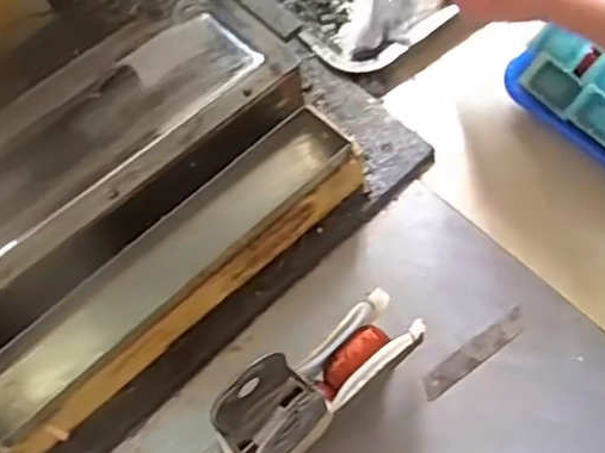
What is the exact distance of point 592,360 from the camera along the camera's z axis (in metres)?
0.484

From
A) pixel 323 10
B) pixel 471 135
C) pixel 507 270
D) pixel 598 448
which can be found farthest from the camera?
pixel 323 10

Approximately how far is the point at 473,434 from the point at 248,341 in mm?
179

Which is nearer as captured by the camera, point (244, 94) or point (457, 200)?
point (244, 94)

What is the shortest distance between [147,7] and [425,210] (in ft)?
0.887

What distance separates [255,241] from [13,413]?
0.630 ft

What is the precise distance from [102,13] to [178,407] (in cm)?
31.3

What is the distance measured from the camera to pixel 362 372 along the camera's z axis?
430 millimetres

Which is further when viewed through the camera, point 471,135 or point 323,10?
point 323,10

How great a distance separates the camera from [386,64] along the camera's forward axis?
607mm

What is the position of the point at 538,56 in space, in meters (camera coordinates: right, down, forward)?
(0.188, -0.134, 0.539)

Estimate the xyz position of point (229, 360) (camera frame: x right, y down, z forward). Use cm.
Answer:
(-5.3, 9.9, 49.4)

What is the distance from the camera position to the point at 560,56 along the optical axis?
52.9cm

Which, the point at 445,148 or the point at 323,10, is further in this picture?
the point at 323,10

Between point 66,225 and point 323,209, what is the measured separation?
182 mm

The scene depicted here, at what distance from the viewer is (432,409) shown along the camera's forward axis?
0.472 meters

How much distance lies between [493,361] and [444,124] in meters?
0.204

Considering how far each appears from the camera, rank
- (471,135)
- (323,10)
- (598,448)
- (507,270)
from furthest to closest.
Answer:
(323,10) → (471,135) → (507,270) → (598,448)

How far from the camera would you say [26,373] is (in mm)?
446

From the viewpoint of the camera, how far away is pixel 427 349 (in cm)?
49.8

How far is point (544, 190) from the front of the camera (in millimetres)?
555

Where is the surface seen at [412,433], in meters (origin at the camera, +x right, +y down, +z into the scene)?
(0.078, 0.146, 0.463)

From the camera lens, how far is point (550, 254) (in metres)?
0.539
